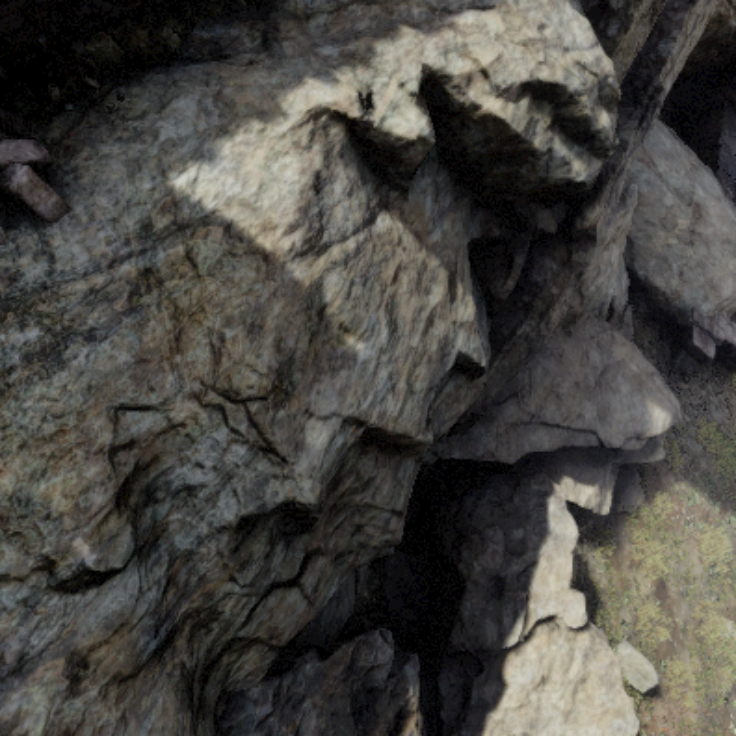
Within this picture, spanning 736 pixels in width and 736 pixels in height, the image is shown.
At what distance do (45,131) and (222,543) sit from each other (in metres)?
3.13

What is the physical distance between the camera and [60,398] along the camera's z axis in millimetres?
3504

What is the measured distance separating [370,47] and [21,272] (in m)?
3.82

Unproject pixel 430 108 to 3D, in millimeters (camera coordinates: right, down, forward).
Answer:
(650, -2766, 6287)

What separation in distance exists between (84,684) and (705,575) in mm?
15077

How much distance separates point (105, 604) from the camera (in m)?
3.56

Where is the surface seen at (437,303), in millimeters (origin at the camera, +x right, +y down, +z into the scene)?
(725, -689, 6317)

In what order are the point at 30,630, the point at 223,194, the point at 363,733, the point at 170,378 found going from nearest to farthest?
1. the point at 30,630
2. the point at 170,378
3. the point at 223,194
4. the point at 363,733

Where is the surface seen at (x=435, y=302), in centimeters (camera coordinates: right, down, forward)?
(70, -71, 629)

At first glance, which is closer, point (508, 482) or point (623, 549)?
point (508, 482)

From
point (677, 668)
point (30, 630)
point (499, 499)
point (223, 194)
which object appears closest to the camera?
point (30, 630)

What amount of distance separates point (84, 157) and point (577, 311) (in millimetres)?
10026

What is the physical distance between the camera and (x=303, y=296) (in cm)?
459

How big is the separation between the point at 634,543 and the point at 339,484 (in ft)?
35.6

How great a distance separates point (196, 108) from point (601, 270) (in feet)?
31.6

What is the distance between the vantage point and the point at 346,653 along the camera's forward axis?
588 cm

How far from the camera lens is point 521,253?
8.38 m

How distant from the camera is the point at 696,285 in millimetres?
16622

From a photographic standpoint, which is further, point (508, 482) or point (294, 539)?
point (508, 482)

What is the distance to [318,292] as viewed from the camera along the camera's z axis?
471 cm

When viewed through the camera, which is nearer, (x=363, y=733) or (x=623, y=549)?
(x=363, y=733)

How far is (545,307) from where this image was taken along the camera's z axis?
9.25 m

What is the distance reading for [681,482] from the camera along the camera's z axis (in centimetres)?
1532
